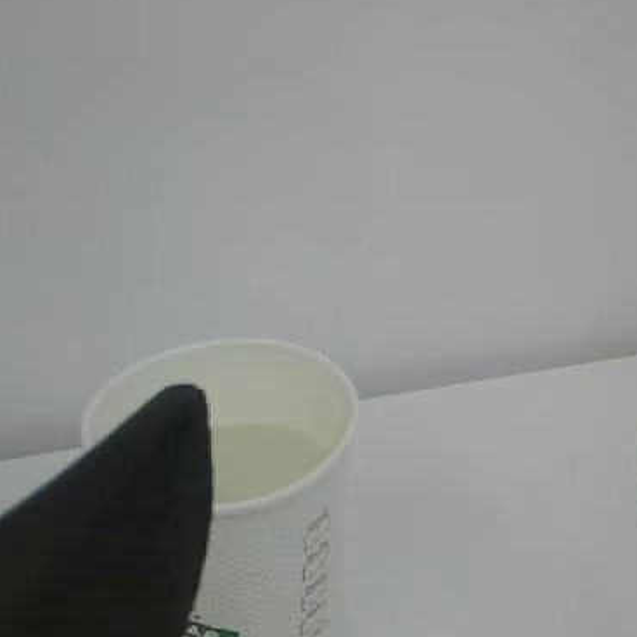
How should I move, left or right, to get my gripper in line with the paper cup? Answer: left
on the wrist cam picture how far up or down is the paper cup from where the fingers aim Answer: 12.1 cm down
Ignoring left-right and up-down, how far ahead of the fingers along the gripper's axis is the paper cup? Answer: 9.6 cm
